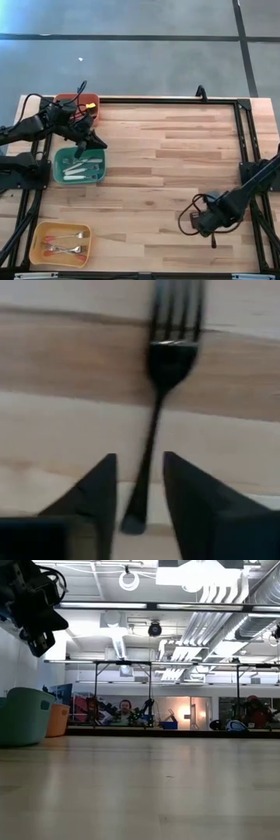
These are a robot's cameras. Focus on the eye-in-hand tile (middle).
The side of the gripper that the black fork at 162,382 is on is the right.
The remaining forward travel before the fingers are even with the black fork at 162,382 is 3 centimeters.
